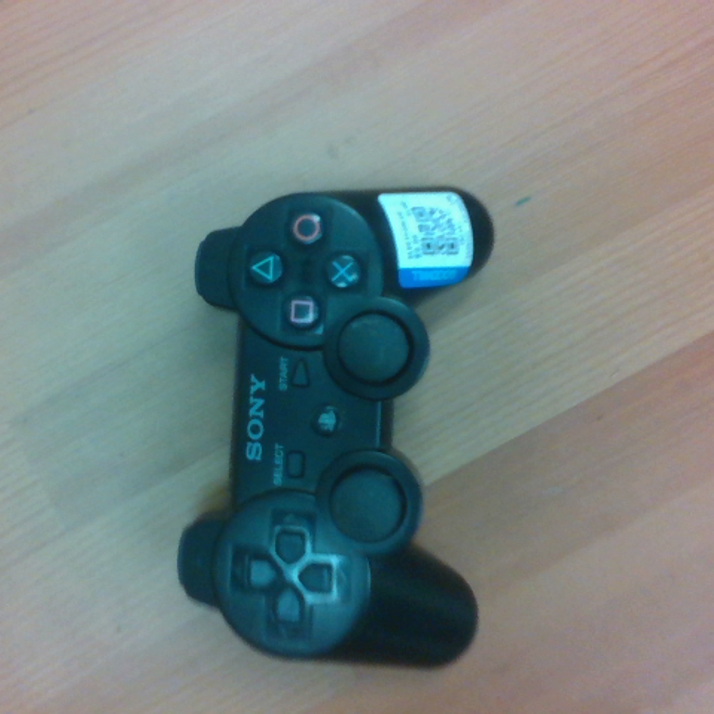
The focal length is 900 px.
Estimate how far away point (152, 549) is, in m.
0.296
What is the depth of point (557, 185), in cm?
29.8
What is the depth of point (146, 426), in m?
0.296
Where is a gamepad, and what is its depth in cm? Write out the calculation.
Position in the image: (310, 568)
Opposite edges: (325, 656), (343, 192)
Apparent size = √((343 - 325)² + (656 - 192)²) = 464 px
Real size ≈ 13.2 cm
Distance = focal length · real size / apparent size = 900 · 13.2 / 464 = 25.6 cm
